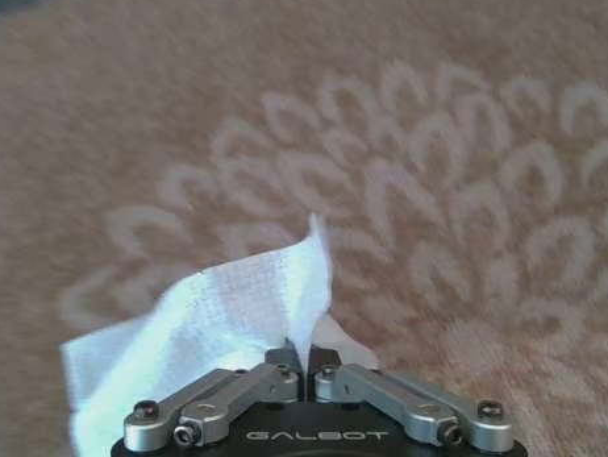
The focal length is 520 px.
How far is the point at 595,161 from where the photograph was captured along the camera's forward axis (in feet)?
1.116

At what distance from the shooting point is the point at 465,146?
1.133ft

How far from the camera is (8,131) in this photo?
0.350m

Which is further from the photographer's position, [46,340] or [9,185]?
[9,185]

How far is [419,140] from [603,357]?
166mm

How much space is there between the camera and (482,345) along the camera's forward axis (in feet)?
0.899

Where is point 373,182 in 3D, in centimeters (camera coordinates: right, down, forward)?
(4.3, -2.9, 32.9)

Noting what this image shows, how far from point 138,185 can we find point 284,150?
0.098m

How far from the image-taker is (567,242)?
0.308m

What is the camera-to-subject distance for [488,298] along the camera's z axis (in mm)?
289

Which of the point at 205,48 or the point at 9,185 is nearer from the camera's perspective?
the point at 9,185

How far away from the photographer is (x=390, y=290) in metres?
0.290

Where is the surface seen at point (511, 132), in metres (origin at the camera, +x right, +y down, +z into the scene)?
(0.138, -0.064, 0.352)

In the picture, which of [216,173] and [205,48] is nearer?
[216,173]

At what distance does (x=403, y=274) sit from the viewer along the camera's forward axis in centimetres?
29.6

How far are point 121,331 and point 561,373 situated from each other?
229mm

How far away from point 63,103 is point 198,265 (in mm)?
172

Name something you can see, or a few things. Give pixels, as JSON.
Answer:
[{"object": "napkin", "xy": [205, 315]}]
